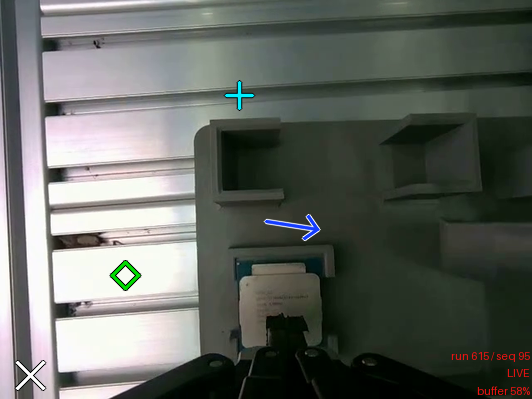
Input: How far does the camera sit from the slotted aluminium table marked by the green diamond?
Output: 7.5 inches
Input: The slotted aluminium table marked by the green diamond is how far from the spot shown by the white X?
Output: 3.1 inches
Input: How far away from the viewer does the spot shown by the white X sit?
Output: 7.4 inches
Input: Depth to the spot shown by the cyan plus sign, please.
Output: 7.8 inches
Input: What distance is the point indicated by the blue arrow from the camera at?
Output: 7.4 inches
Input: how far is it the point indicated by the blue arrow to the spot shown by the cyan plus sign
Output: 3.7 inches
